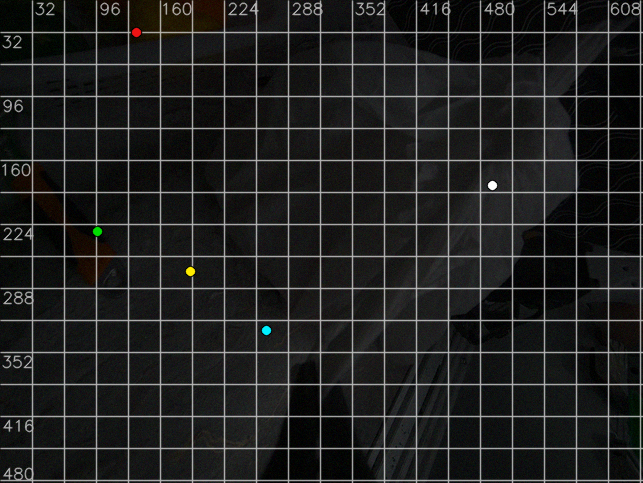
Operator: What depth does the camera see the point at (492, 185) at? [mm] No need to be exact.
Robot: About 121 millimeters
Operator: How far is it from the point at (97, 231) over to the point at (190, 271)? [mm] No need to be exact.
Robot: About 81 millimeters
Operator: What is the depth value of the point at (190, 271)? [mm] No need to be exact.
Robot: About 267 millimeters
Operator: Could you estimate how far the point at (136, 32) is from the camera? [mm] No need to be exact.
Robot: About 218 millimeters
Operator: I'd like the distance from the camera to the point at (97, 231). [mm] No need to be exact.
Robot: About 232 millimeters
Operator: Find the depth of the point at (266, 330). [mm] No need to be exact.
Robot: About 292 millimeters
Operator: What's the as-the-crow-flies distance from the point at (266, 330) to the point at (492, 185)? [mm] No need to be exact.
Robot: About 245 millimeters
